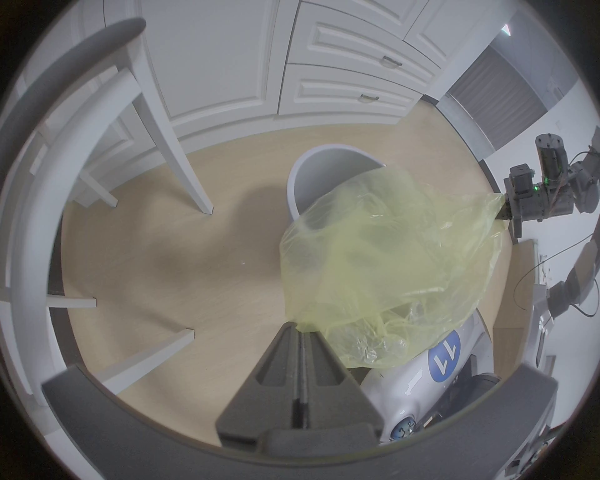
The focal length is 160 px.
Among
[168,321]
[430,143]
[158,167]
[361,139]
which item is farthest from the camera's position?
[430,143]

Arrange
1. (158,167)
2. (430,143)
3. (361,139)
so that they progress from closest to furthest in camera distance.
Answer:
1. (158,167)
2. (361,139)
3. (430,143)

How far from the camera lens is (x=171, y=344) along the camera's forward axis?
212 millimetres

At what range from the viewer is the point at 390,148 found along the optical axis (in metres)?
0.683

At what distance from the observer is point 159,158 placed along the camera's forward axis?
0.385 meters

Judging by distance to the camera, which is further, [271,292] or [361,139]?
[361,139]

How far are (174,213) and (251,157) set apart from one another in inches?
11.80

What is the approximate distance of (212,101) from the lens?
0.317 metres

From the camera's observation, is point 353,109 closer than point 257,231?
No

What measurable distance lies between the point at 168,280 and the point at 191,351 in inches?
7.50

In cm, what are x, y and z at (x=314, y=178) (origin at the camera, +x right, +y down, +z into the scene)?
(2.9, -12.2, 31.0)

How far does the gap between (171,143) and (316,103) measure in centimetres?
51.8

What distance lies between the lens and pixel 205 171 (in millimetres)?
443

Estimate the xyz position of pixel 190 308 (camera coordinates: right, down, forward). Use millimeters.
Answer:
(-271, 170, 336)

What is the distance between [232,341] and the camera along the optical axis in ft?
1.114

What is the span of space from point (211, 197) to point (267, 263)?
25.4 cm

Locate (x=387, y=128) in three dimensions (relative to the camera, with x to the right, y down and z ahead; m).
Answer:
(0.502, -0.637, 0.741)

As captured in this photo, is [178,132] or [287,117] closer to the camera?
[178,132]

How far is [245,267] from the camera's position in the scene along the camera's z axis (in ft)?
1.296

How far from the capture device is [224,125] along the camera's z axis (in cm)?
41.9

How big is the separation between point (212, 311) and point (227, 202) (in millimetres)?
292

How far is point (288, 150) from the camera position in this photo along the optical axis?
530 mm

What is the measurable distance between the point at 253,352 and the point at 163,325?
0.244 meters
